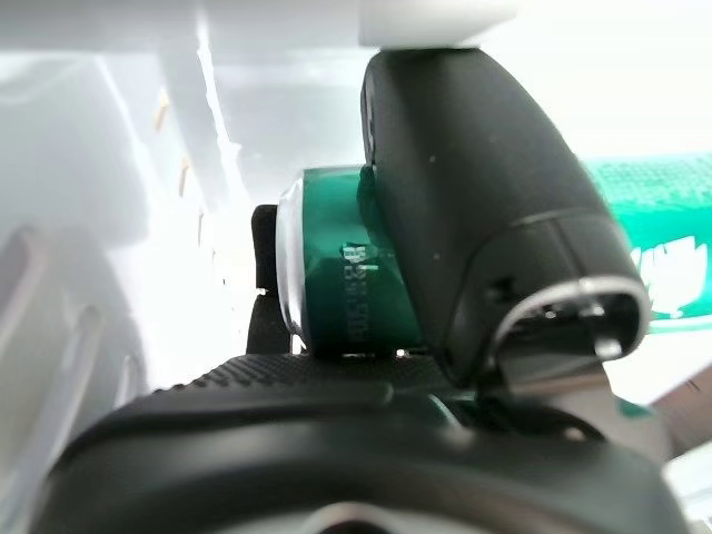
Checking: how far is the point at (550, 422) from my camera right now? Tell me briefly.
From where the picture was taken, the point at (550, 422) is about 2.0 inches away.
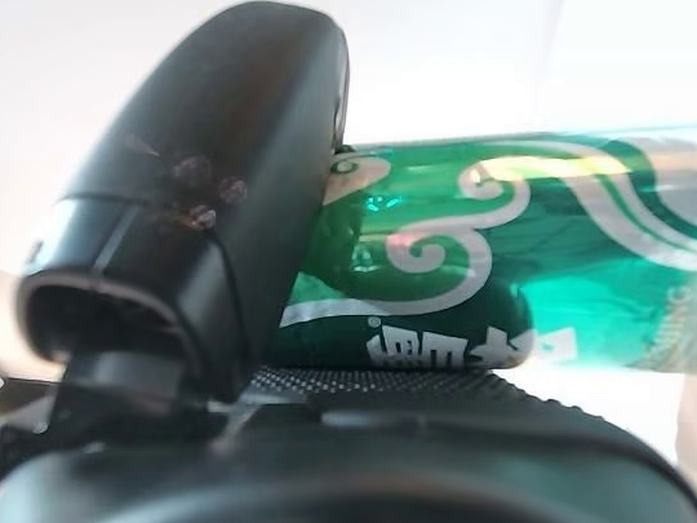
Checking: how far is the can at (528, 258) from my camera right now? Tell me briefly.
From where the picture was taken, the can at (528, 258) is about 3.0 inches away.
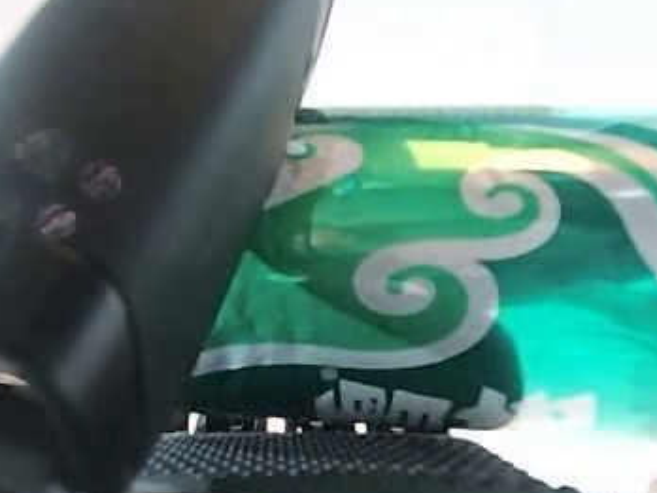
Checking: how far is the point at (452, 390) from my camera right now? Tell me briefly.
From where the picture was taken, the point at (452, 390) is about 3.7 inches away.
